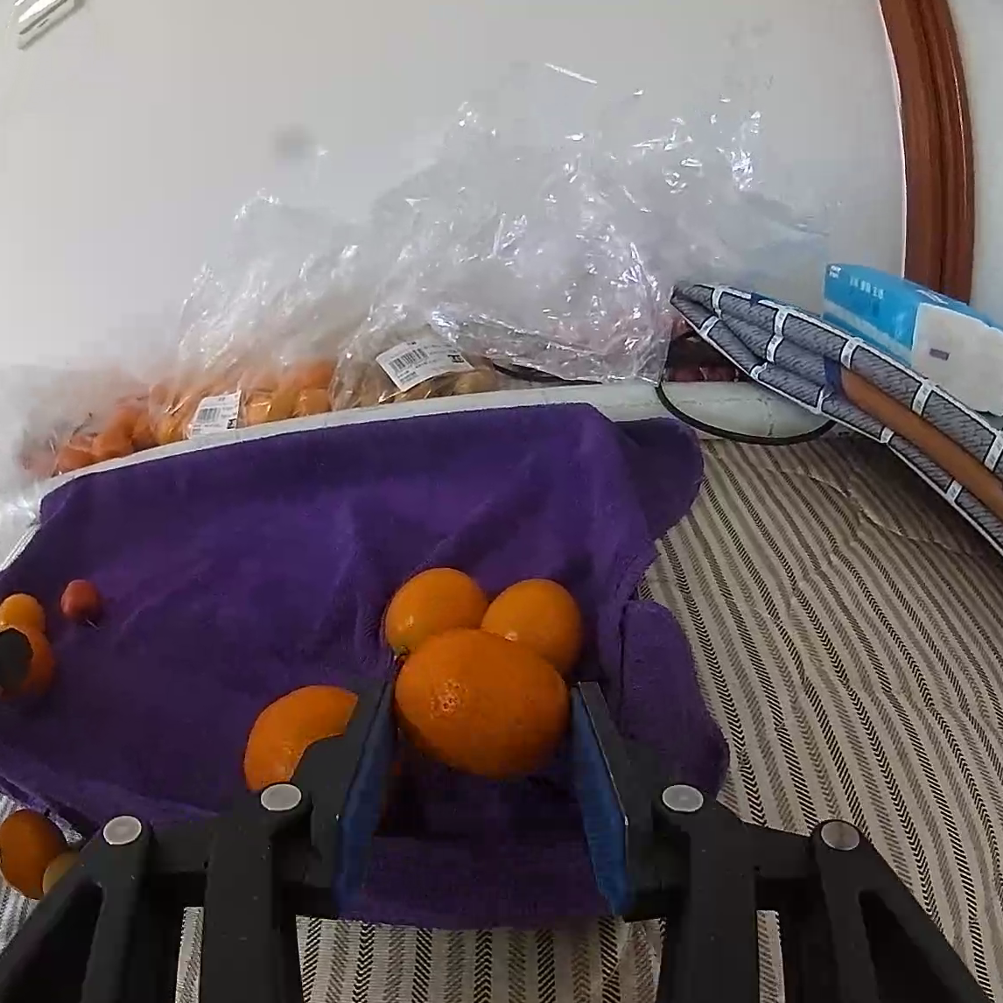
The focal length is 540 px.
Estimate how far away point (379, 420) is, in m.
0.266
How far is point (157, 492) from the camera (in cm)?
28.2
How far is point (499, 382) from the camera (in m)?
0.311
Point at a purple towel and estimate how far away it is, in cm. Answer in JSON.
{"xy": [244, 569], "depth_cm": 23.7}
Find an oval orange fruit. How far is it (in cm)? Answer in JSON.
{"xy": [478, 699], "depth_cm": 10.9}
